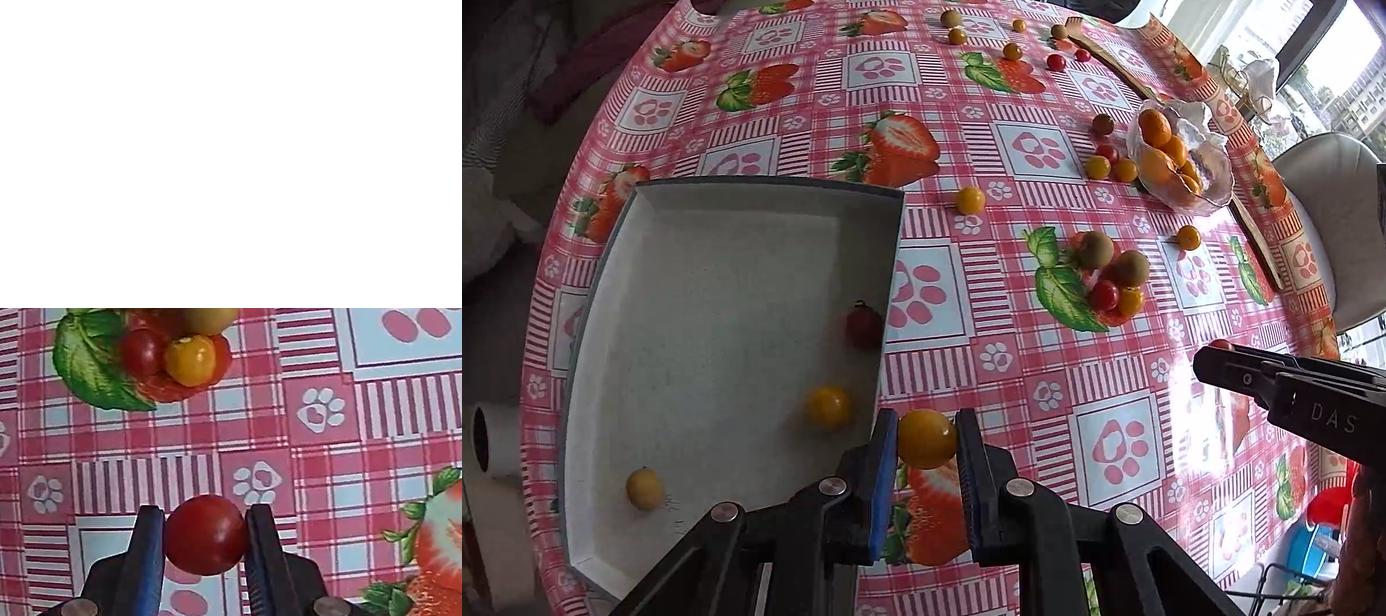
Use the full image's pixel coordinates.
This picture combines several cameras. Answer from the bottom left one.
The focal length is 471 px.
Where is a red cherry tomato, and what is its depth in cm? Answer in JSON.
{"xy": [204, 535], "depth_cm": 11.4}
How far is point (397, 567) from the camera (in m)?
0.177
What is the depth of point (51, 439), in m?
0.216
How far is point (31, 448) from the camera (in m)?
0.218
